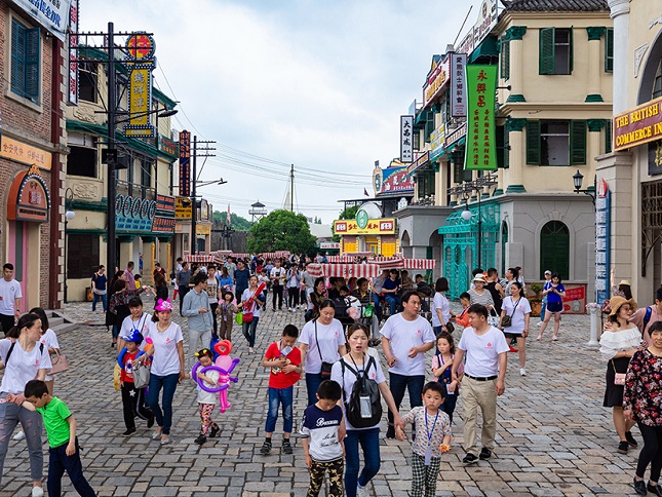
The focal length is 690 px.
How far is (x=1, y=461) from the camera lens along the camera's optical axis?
19.6 ft

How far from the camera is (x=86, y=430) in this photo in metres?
8.23

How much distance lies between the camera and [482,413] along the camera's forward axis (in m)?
7.40

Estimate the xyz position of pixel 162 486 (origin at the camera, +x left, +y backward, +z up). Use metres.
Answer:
(1.56, -6.38, -2.20)

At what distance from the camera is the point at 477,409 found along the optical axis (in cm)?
739

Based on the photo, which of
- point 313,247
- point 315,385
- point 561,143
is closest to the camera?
point 315,385

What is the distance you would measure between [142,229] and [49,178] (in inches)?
530

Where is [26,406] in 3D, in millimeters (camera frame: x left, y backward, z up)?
(2590, -5806, -1339)

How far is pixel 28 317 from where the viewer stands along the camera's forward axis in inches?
263

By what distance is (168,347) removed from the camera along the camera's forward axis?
25.6 feet

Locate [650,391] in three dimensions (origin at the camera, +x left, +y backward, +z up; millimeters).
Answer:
(-2879, -6332, -1293)

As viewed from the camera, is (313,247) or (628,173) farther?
(313,247)

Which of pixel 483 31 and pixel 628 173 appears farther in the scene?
pixel 483 31

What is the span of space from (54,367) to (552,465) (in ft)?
17.5

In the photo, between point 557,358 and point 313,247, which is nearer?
point 557,358

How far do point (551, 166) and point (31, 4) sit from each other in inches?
685

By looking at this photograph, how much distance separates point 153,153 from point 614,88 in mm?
26363

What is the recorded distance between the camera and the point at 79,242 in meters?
28.3

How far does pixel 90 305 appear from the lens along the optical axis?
26.1 m

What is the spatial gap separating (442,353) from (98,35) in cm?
1754

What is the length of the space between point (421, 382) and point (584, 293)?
18574 mm

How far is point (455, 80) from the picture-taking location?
25927mm

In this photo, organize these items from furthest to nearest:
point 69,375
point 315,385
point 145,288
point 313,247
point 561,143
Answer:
point 313,247, point 561,143, point 145,288, point 69,375, point 315,385
